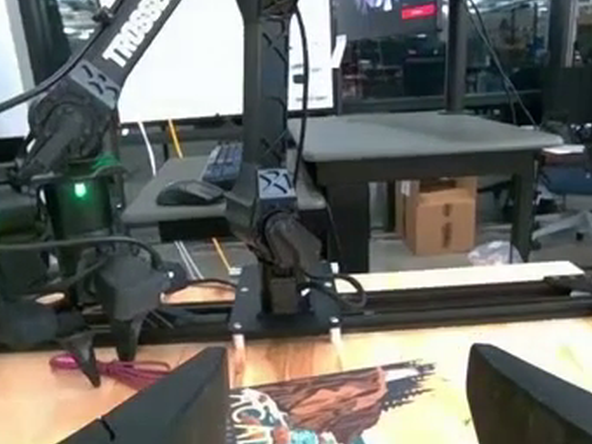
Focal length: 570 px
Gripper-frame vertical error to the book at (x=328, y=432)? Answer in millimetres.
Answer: down by 224 millimetres
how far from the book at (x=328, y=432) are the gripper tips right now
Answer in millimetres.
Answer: 358 millimetres
